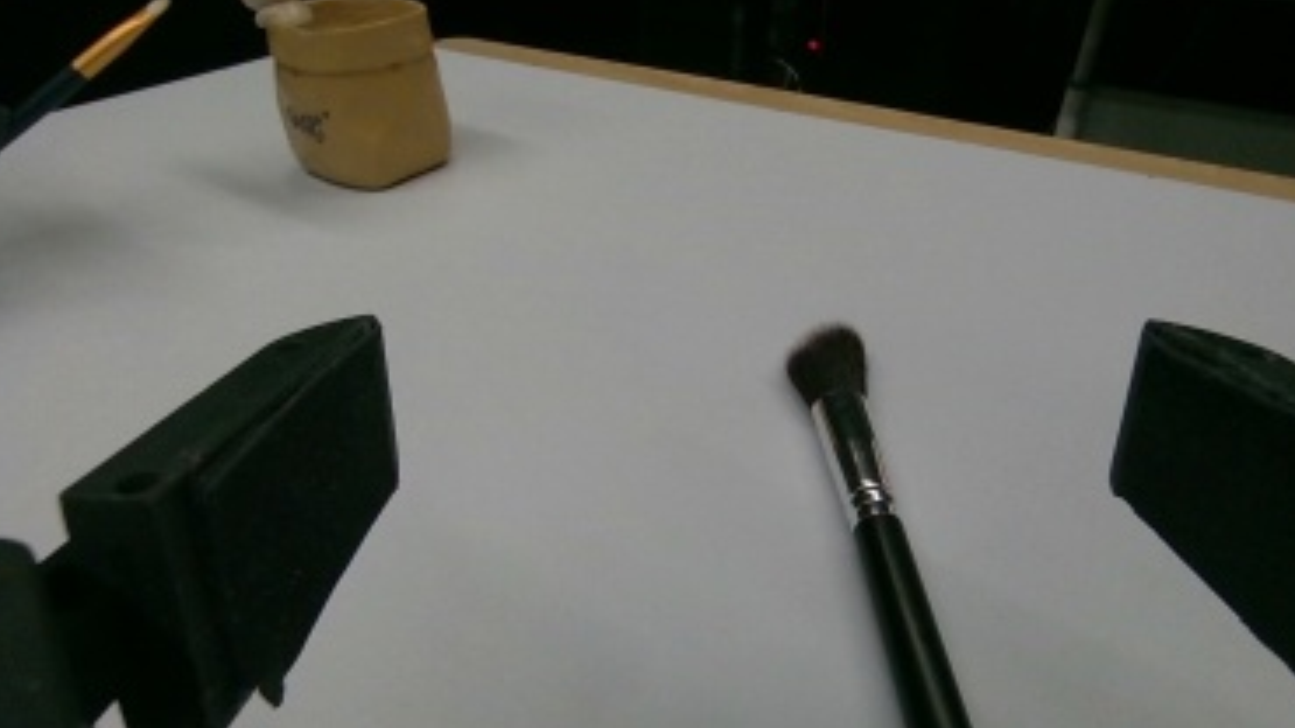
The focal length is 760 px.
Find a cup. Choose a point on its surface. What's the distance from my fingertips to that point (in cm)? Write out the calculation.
Where the fingertips would meet: at (744, 358), depth ≈ 11.2 cm
Cup: at (362, 110), depth ≈ 35.1 cm
Ahead = object depth − fingertip depth = 35.1 − 11.2 = 23.9 cm
Right of the fingertips ≈ -15.8 cm
Down from the fingertips ≈ -10.1 cm
Distance = √(ahead² + right² + down²) = √(23.9² + (-15.8)² + (-10.1)²) = 30.4 cm
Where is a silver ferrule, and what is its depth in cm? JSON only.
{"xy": [841, 425], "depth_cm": 20.2}
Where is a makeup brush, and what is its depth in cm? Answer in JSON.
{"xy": [827, 358], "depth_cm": 22.2}
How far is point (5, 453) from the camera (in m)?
0.216
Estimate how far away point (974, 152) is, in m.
0.399
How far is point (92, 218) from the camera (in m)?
0.351
